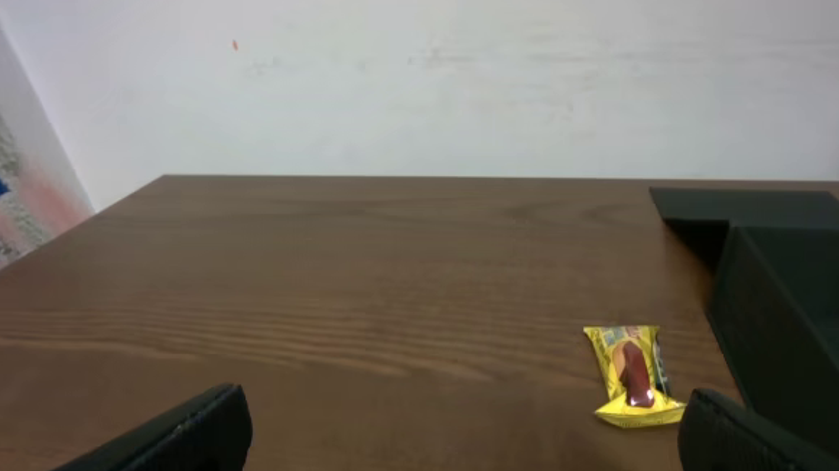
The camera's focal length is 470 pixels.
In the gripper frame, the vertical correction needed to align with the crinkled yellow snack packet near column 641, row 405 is 0.131 m down.
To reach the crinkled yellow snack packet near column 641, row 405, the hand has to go right.
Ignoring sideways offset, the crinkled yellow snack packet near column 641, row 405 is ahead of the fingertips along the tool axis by 0.132 m.
